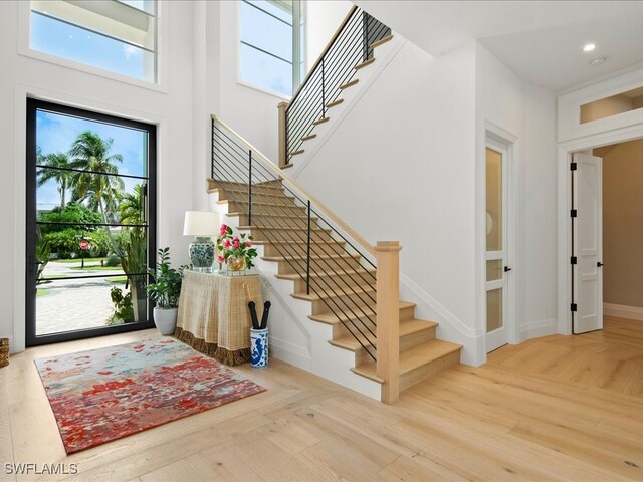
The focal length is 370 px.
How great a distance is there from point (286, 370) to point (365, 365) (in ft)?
2.44

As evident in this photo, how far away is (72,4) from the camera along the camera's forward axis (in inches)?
166

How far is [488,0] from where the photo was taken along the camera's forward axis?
273 cm

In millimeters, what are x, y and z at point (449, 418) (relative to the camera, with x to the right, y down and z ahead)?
(823, 1139, 2369)

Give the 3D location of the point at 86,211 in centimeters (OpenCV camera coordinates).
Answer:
(-272, -34, 428)

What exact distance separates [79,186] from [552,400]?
503 cm

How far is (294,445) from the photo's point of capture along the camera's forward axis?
6.76 feet

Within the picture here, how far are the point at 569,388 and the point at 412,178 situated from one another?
88.2 inches

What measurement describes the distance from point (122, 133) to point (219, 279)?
8.28ft

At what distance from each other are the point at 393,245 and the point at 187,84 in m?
4.03

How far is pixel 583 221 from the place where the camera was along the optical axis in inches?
176

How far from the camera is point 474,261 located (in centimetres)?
331

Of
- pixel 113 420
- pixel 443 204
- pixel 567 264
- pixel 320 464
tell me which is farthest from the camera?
pixel 567 264

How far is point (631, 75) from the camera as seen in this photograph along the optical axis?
377 centimetres

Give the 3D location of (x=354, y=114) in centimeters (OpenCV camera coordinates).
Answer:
(39, -150, 439)

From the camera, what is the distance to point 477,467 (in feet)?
6.15

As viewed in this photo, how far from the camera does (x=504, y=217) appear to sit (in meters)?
3.95

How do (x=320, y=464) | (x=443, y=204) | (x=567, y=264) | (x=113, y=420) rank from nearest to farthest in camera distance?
(x=320, y=464) < (x=113, y=420) < (x=443, y=204) < (x=567, y=264)

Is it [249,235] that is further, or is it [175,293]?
[175,293]

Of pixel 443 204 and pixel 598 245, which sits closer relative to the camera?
pixel 443 204

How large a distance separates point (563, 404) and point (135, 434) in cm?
282

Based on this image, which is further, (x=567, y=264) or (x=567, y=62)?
(x=567, y=264)

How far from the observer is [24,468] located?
6.08ft
